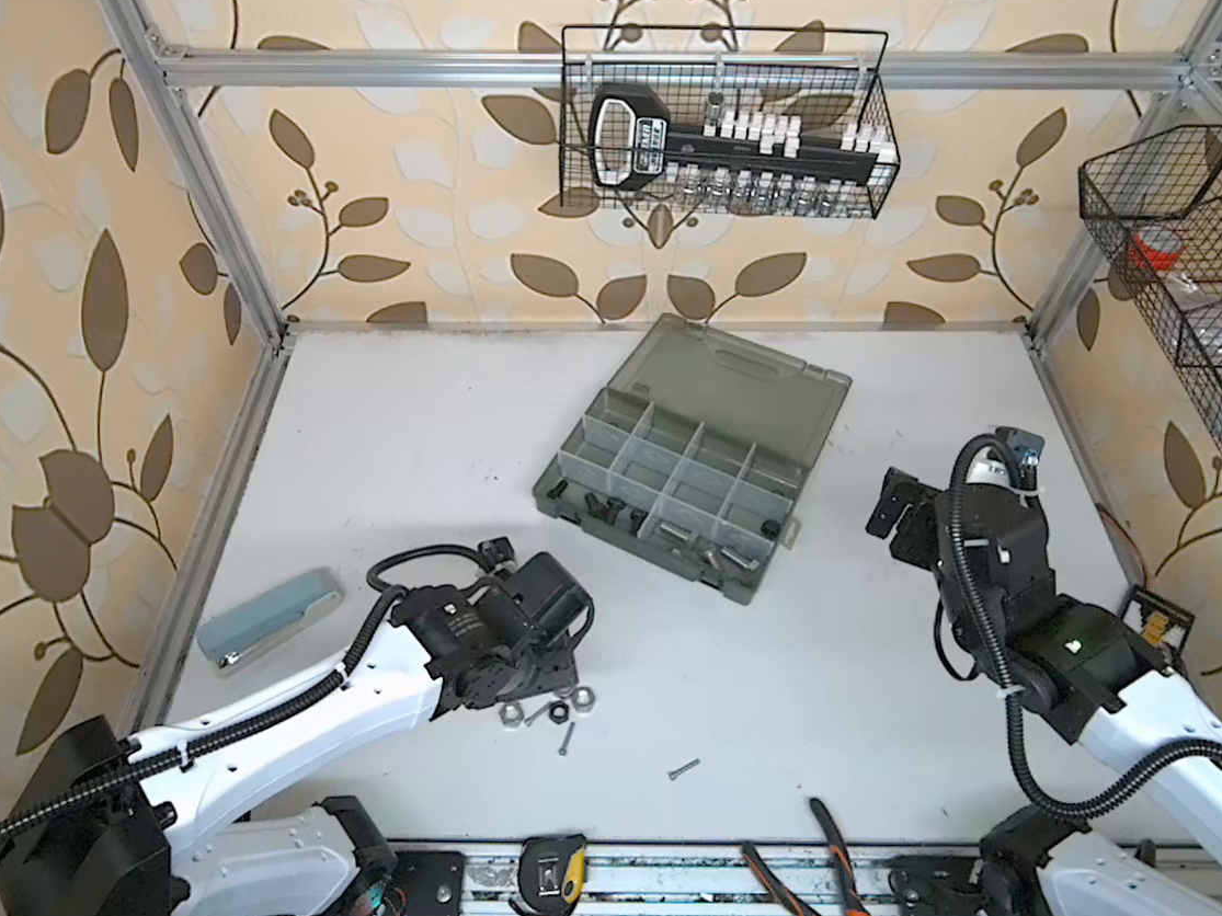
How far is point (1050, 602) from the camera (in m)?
0.58
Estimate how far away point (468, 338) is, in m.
1.22
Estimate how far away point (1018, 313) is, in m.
1.25
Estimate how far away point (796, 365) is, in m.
1.18
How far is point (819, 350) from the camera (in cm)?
120.4
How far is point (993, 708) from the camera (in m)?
0.54
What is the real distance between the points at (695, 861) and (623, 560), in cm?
33.0
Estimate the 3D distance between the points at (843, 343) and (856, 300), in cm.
7.1
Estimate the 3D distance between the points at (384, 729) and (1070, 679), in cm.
44.3
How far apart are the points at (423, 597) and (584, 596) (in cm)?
12.8
